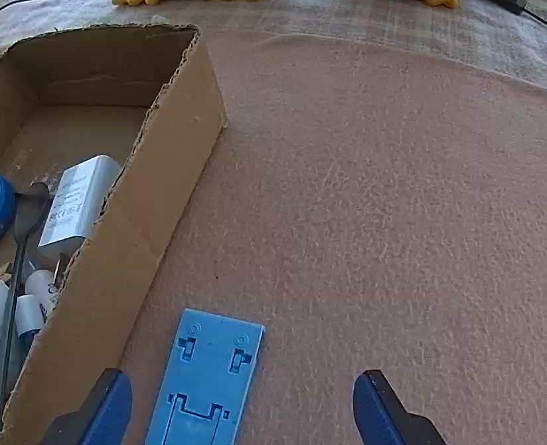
Estimate depth: the pink counter at (437, 218). (Unit: inches) Digits only.
7.5
I'd like to know which is nearer the camera: the spot at (514, 431) or the spot at (220, 175).
spot at (514, 431)
Pick the farther one: the spot at (2, 231) or the spot at (291, 32).
spot at (291, 32)
Less than 15 inches between the lens and the spot at (64, 103)? Return a boolean.
true
